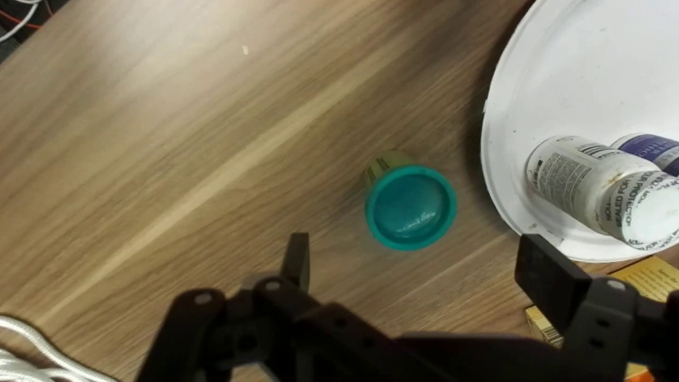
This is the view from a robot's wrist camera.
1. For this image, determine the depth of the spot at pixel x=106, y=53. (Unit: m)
0.223
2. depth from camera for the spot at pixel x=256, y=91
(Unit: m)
0.237
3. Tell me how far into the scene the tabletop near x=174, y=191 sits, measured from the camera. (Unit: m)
0.258
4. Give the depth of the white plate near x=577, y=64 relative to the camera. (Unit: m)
0.246
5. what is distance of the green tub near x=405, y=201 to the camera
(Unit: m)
0.219
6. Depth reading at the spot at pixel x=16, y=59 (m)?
0.221
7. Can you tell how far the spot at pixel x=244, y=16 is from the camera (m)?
0.221
